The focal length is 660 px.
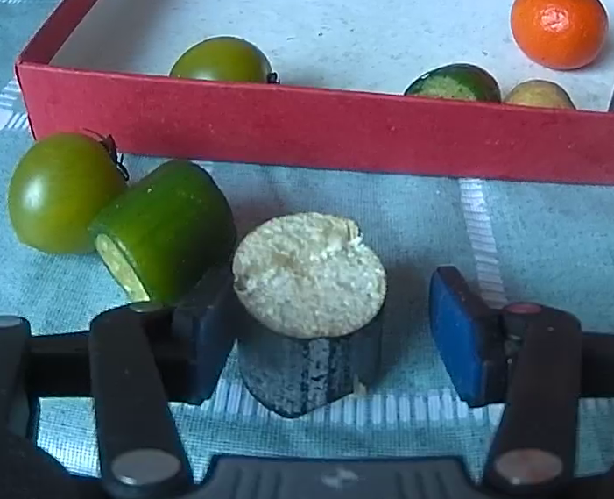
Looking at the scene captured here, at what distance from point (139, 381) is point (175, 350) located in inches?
0.74

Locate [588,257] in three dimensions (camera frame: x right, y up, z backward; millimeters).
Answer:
(85, -5, -187)

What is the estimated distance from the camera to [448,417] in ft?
0.495

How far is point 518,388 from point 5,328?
0.245ft

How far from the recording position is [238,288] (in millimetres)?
140

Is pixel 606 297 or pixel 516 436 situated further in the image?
pixel 606 297

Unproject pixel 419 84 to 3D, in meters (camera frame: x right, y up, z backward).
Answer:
(0.037, 0.053, -0.204)

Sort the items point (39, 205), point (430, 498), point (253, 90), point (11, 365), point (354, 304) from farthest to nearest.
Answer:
point (253, 90) → point (39, 205) → point (354, 304) → point (11, 365) → point (430, 498)

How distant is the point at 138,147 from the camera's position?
0.209m

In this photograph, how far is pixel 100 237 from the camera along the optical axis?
155 mm

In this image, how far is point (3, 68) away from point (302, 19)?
0.137 meters

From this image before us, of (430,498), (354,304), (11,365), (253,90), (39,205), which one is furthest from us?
(253,90)

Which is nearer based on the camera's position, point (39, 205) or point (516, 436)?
point (516, 436)

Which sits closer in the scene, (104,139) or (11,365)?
(11,365)

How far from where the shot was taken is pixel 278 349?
5.40 inches

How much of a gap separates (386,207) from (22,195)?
10.9 centimetres

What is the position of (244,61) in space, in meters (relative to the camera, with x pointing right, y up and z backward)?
(-0.020, 0.059, -0.201)

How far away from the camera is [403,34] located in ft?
0.905

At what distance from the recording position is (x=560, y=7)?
24.1 cm

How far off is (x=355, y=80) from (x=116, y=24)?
0.110m

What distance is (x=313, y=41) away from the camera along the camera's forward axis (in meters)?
0.267

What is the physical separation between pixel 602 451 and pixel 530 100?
11.4 cm

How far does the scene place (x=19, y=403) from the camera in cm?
8.2
